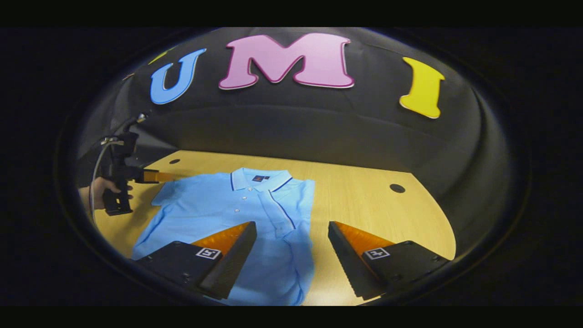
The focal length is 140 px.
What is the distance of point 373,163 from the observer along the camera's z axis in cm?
44.4

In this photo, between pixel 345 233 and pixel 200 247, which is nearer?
pixel 200 247

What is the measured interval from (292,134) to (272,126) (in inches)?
2.81

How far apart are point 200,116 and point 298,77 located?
0.42m

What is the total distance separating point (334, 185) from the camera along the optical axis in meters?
0.38

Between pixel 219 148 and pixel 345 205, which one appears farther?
pixel 219 148

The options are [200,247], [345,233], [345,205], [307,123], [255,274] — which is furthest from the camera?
[307,123]

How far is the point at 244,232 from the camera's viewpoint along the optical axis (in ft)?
0.39

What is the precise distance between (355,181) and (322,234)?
24.1 centimetres

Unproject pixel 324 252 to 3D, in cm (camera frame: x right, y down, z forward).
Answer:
(5.6, 15.1, 19.6)

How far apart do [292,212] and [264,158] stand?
1.000 feet

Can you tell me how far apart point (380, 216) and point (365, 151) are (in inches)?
10.26

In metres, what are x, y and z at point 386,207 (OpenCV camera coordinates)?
(0.250, 0.098, 0.290)

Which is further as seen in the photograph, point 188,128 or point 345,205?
point 188,128

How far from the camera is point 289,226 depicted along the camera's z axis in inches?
9.57

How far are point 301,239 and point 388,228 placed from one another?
0.20 metres

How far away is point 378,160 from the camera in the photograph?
1.401 feet

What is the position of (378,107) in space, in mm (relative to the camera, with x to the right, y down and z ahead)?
(255, -227, 290)

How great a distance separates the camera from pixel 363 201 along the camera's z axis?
317 mm

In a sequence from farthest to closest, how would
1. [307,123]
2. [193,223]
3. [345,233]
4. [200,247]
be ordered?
[307,123] → [193,223] → [345,233] → [200,247]

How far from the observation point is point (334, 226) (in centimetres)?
13.1

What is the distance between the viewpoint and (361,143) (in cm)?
40.1

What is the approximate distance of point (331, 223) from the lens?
139 millimetres
